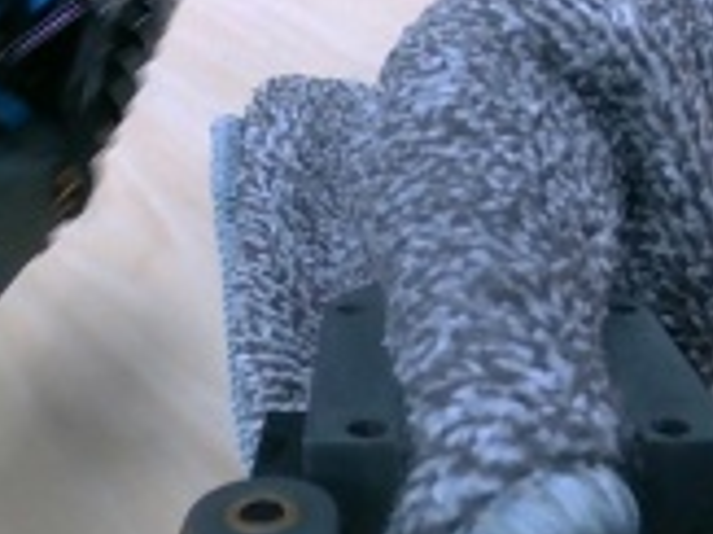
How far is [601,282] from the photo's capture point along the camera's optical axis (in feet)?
0.30

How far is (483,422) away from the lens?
7.2 centimetres

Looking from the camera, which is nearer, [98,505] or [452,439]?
[452,439]

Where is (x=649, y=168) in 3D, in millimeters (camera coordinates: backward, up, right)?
(-100, 10, 31)

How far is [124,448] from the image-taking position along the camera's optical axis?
28.9 cm

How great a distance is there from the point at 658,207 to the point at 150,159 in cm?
31.1

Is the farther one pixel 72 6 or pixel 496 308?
pixel 72 6

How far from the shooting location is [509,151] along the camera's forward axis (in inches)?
3.61

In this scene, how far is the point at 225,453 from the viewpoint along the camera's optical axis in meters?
0.28

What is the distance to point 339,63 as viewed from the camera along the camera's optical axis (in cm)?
39.0

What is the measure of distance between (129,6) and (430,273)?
136 mm

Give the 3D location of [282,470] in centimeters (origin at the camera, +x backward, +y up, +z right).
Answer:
(-8.3, -1.8, -0.6)

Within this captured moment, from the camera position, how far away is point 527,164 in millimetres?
91

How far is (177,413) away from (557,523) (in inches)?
9.33

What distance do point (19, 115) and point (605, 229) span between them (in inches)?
5.15

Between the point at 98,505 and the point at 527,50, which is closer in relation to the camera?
the point at 527,50

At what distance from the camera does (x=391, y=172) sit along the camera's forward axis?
9.8 cm
